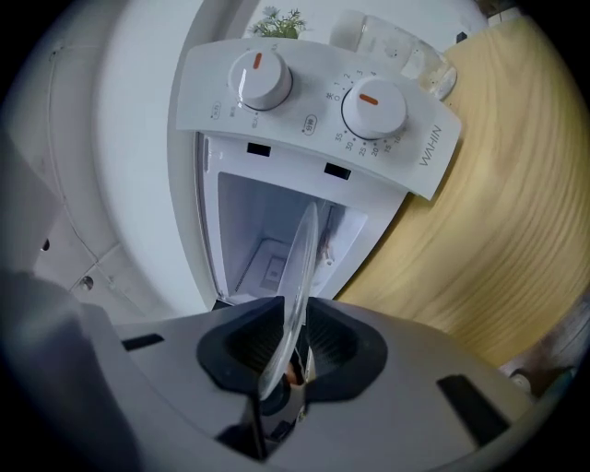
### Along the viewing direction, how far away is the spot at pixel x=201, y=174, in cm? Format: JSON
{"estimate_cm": 14.3}

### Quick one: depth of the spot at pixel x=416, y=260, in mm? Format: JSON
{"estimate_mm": 111}

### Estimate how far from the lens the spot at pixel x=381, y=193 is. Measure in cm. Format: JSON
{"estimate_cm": 12.8}

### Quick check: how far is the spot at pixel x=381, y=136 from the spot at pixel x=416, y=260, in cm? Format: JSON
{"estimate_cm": 11.7}

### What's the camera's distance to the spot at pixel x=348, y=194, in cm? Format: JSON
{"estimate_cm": 13.5}

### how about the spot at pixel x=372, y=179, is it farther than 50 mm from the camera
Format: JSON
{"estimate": true}

